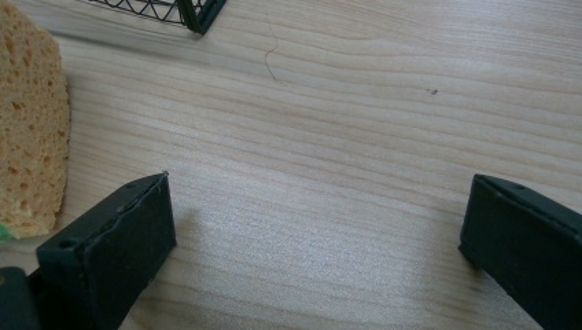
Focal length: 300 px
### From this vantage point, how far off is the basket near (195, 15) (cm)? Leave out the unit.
13.1

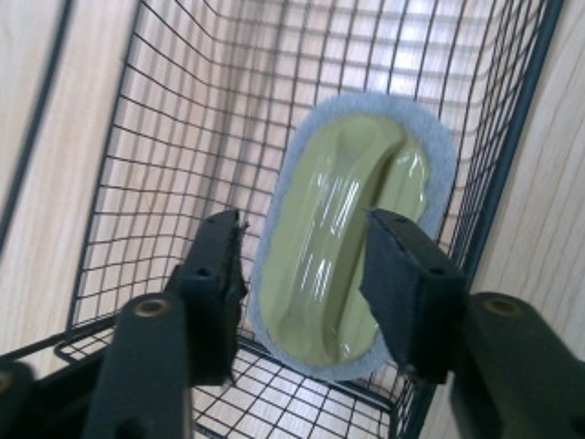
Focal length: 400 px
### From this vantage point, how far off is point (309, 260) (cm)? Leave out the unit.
16.5

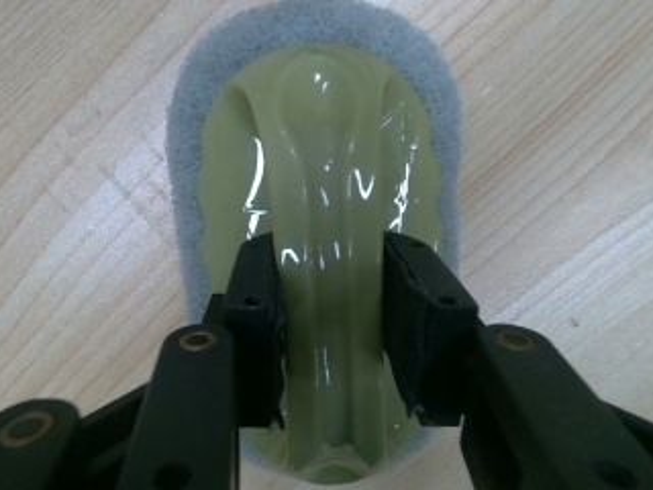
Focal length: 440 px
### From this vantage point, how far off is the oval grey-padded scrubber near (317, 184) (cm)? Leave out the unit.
8.5

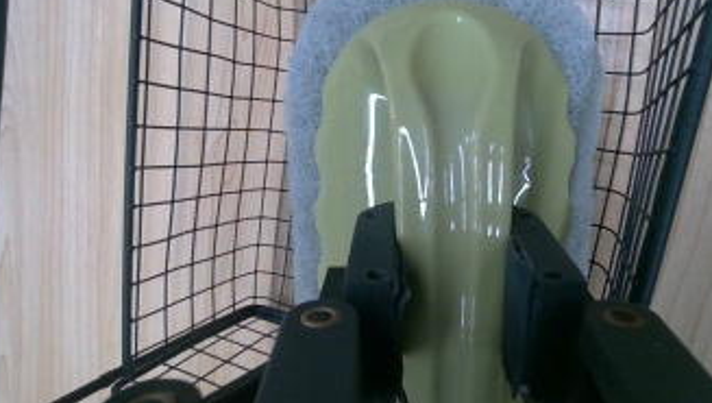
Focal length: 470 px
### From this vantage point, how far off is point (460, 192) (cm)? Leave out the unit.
8.3

